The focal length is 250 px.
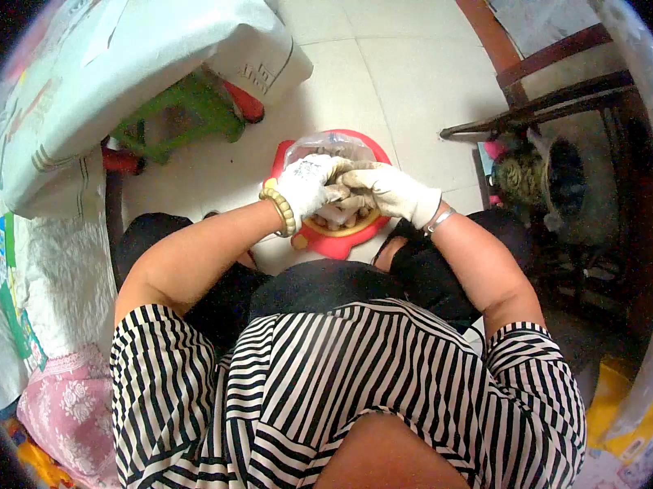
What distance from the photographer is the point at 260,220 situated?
0.308 metres

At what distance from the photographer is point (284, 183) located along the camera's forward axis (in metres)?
0.351

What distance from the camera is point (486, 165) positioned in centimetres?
67.4

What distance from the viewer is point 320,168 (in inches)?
13.68

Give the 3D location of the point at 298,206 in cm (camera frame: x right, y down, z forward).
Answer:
(-3.7, -5.1, 33.6)

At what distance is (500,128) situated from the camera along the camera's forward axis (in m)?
0.605

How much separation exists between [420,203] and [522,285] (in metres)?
0.195

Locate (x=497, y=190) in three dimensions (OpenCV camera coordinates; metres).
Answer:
(0.547, -0.179, 0.658)

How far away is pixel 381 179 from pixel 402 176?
0.110 feet

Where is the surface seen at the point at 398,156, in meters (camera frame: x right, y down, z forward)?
(0.217, -0.272, 0.711)

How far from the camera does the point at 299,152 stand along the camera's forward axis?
507mm

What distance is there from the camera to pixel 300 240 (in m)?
0.634

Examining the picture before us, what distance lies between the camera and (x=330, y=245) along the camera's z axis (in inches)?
24.94

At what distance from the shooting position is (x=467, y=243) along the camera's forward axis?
1.029ft
